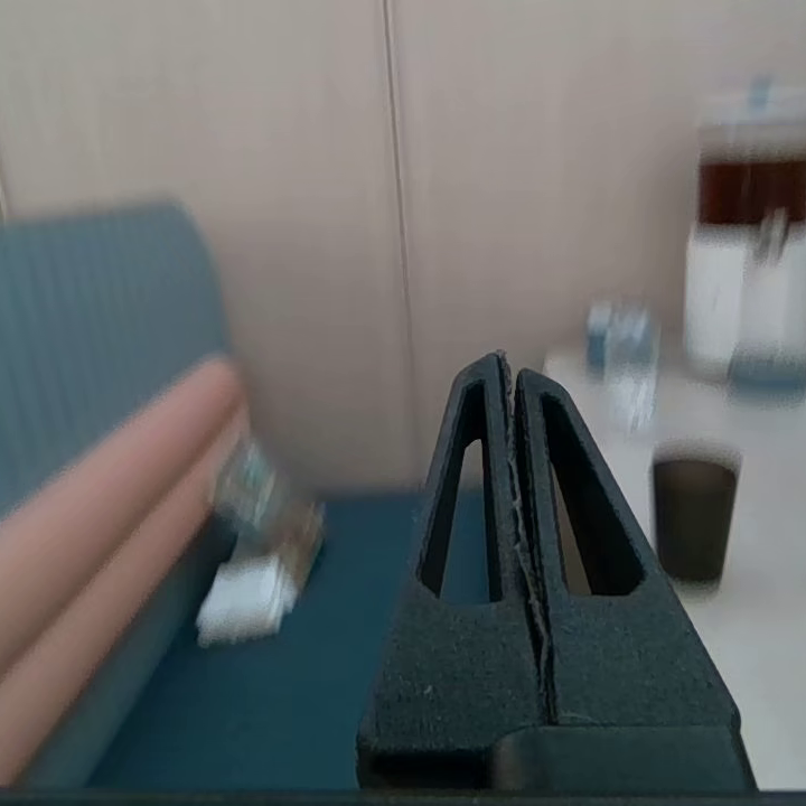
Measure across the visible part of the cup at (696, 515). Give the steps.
Physical size ≈ 6.8 cm
Edges: (653, 508), (732, 521)
Size in pixels = √((732 − 653)² + (521 − 508)²) = 80 px
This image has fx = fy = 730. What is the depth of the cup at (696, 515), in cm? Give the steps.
Depth = focal length × physical size ÷ size in pixels = 730 × 6.8 ÷ 80 = 62.0 cm
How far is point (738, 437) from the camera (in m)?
1.015
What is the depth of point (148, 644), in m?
1.073
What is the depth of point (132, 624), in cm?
103.7
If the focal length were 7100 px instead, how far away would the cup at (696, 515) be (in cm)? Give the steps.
Depth = focal length × physical size ÷ size in pixels = 7100 × 6.8 ÷ 80 = 603.5 cm
